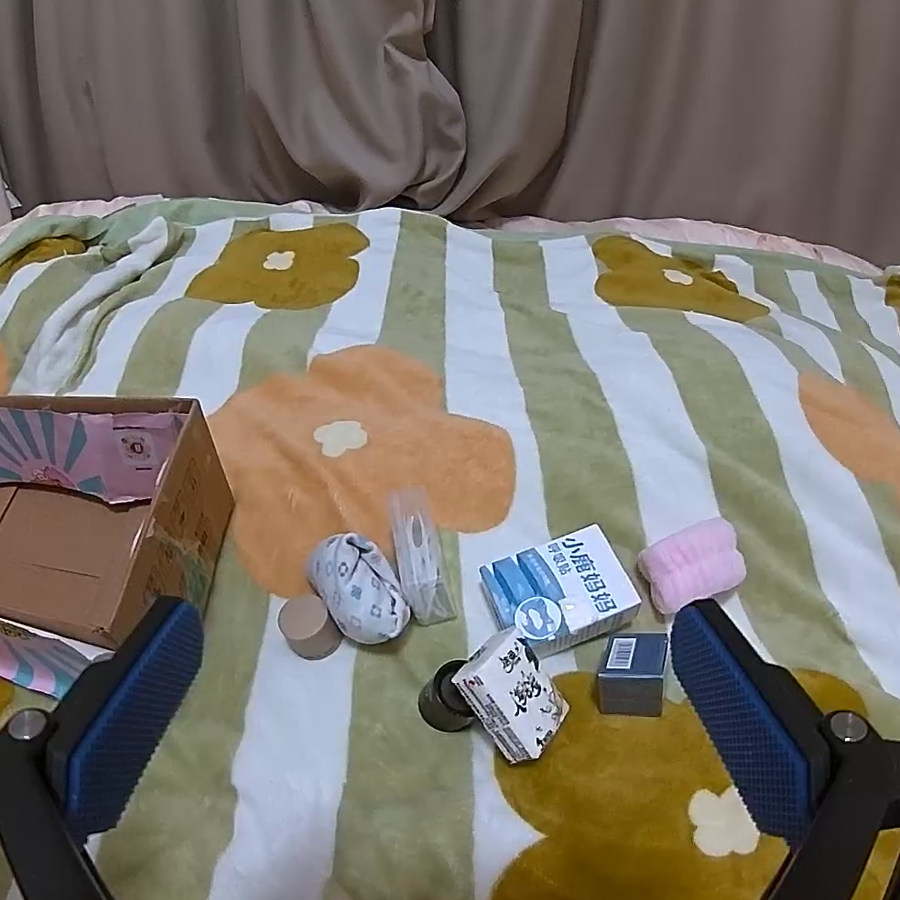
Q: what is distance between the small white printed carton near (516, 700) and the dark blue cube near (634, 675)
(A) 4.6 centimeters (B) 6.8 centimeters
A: (B) 6.8 centimeters
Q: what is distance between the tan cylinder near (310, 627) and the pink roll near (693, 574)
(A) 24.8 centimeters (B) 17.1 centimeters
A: (A) 24.8 centimeters
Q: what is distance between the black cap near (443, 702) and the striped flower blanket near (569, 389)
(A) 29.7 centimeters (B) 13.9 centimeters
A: (A) 29.7 centimeters
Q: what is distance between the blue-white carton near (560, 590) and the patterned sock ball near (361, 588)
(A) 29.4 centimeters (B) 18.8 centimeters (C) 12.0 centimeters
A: (C) 12.0 centimeters
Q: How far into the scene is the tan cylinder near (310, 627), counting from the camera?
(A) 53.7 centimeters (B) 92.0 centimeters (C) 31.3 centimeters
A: (C) 31.3 centimeters
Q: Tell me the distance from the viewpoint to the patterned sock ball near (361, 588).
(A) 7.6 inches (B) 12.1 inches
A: (B) 12.1 inches
